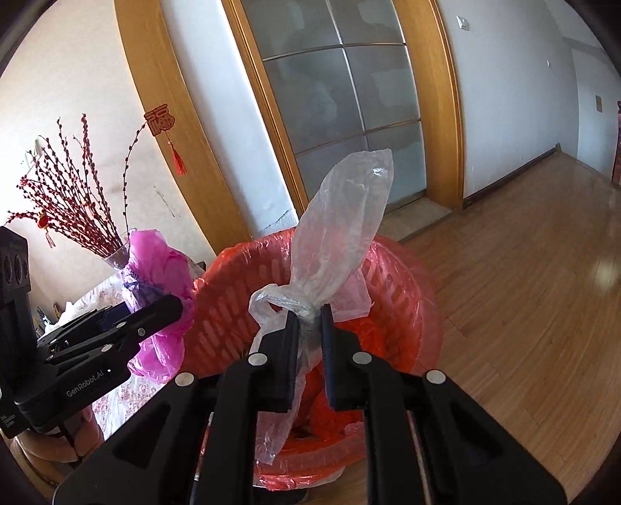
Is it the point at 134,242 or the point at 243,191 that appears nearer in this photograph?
the point at 134,242

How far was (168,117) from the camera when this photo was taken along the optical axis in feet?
1.321

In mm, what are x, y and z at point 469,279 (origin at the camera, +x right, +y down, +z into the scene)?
(765, 127, 955)

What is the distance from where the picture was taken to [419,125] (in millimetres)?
1233

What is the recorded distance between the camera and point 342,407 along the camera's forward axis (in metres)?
0.065

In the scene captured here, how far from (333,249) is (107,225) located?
2.042 ft

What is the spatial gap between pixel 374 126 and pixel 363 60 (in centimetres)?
39.9

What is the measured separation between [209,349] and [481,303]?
1.064m

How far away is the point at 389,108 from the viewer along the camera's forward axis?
1.129 m

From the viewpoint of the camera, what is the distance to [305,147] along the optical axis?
111.6 cm

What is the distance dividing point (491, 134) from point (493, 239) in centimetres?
72.1

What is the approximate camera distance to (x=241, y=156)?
75.8cm

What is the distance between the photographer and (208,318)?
0.276 meters

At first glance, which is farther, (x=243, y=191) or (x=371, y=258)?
(x=243, y=191)

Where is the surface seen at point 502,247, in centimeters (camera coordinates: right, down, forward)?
(107.6, -2.7, 101.8)

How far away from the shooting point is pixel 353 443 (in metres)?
0.114

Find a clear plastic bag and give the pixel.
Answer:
(342, 225)

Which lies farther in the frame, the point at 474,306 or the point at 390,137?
the point at 390,137
